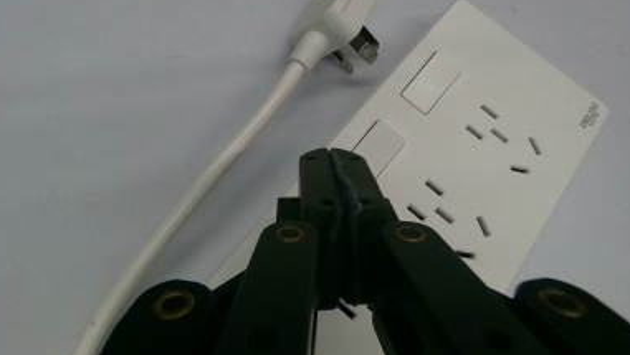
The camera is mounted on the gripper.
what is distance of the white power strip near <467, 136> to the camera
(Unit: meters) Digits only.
0.148
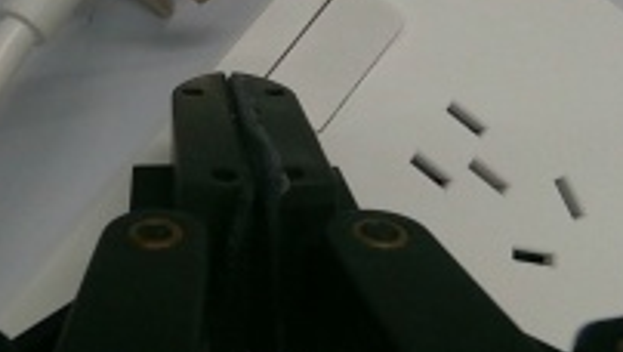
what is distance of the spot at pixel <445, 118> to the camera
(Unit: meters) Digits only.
0.129
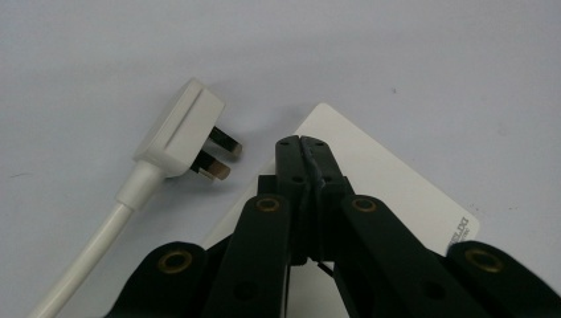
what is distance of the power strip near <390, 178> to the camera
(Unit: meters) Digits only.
0.118
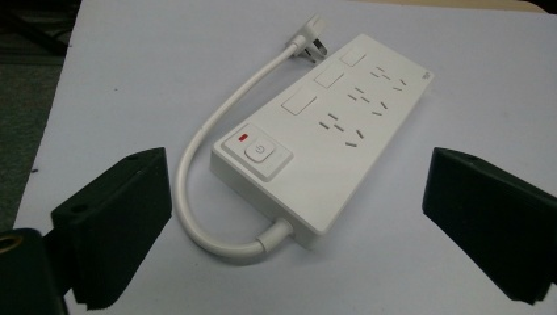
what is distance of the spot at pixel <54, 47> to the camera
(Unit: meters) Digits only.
1.066
